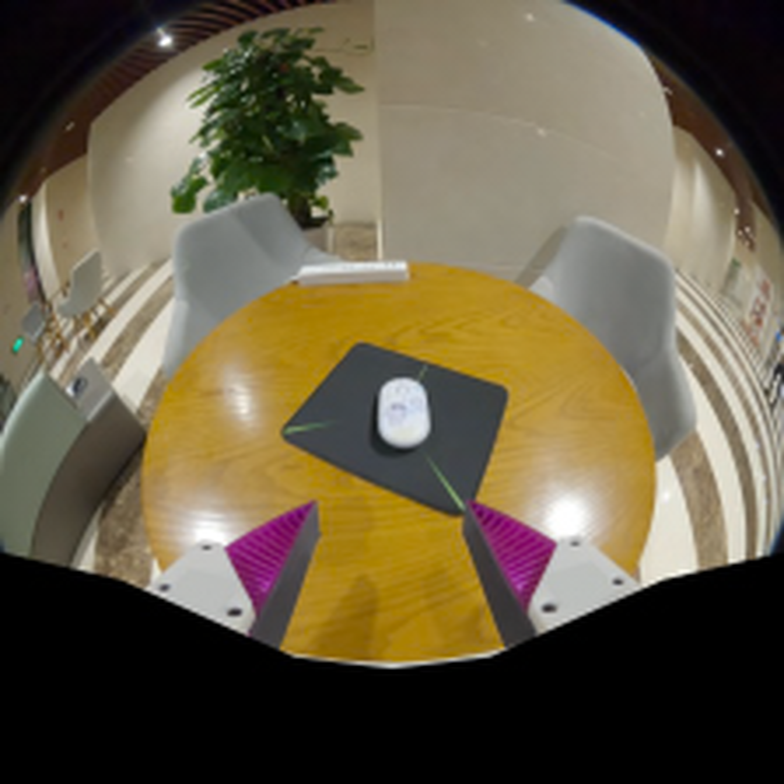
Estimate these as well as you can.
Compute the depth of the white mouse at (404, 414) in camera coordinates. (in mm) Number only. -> 353
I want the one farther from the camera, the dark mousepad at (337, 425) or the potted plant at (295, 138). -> potted plant
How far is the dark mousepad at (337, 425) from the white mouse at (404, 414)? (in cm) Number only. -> 8.7
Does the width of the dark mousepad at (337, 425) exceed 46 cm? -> no
